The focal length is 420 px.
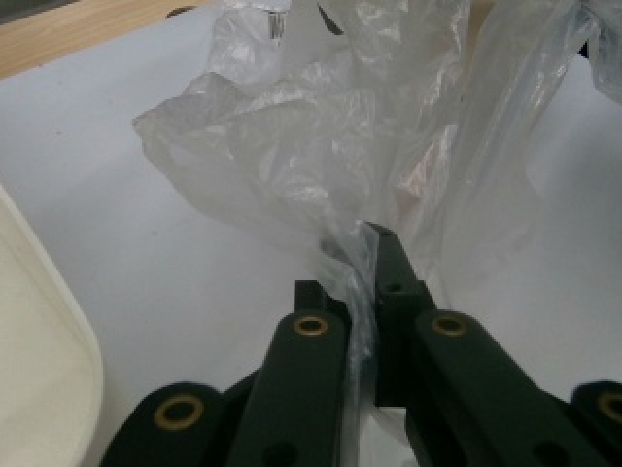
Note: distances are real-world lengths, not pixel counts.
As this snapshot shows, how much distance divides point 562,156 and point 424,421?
32.0 centimetres

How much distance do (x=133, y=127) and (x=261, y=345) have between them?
6.83 inches

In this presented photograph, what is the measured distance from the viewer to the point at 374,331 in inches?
3.25

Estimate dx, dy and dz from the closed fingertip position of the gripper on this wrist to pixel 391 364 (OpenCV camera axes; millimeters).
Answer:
(6, 17, -34)

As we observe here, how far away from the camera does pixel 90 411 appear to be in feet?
0.593

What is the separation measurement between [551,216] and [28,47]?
1.396ft

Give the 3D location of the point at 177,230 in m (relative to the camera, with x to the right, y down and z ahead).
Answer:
(-0.077, -0.002, 0.245)

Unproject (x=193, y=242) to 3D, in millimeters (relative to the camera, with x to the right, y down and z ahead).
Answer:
(-67, 5, 242)

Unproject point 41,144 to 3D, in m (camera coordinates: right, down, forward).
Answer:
(-0.171, -0.056, 0.266)

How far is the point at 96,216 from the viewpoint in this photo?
243 mm

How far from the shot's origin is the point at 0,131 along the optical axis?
267 mm

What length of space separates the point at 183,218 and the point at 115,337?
76mm

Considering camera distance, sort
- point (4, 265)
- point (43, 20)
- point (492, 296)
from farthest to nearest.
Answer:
point (43, 20)
point (492, 296)
point (4, 265)

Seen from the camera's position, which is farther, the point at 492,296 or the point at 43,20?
the point at 43,20

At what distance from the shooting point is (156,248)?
0.778ft

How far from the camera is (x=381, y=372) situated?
80 mm

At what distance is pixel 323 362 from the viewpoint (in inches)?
2.53

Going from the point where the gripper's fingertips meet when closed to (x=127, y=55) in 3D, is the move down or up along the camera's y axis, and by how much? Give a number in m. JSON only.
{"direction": "up", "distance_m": 0.145}

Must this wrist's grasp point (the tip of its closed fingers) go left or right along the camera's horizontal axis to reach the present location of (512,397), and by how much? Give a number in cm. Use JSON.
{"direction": "right", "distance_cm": 1.7}

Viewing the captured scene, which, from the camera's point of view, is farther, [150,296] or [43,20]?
[43,20]

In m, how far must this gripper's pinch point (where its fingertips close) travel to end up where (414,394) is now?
0.044

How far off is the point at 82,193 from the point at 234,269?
0.104 meters

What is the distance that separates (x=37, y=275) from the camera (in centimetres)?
21.3

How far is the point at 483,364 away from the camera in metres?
0.063

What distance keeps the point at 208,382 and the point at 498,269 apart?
0.181m

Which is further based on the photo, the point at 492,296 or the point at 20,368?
the point at 492,296

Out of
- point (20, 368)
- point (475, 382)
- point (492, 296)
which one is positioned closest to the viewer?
point (475, 382)
